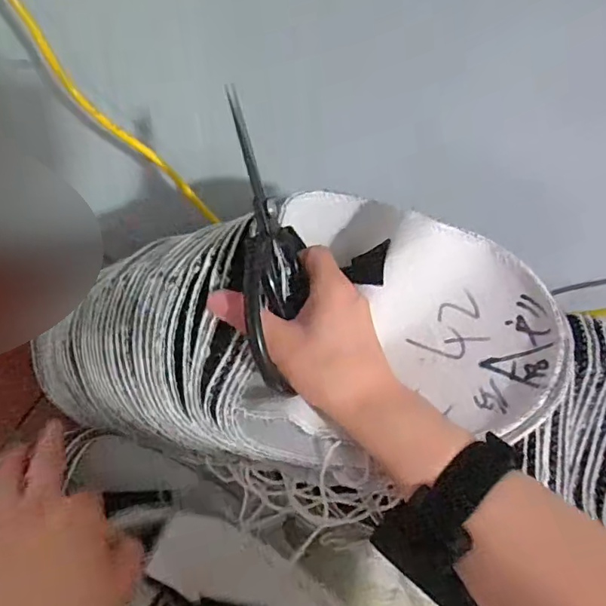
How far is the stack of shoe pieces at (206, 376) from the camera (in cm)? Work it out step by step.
Opposite edges: (35, 373), (558, 305)
Actual size across the view ≈ 40.8 cm
Size in the image = √((558 − 35)² + (373 − 305)²) = 527 px
Focal length ≈ 520 px
Distance from the camera = focal length × actual size / size in the image = 520 × 40.8 / 527 = 40.3 cm
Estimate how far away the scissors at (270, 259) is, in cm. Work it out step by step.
Opposite edges: (239, 103), (263, 378)
Actual size across the view ≈ 18.0 cm
Size in the image = √((263 − 239)² + (378 − 103)²) = 276 px
Distance from the camera = focal length × actual size / size in the image = 520 × 18.0 / 276 = 33.9 cm
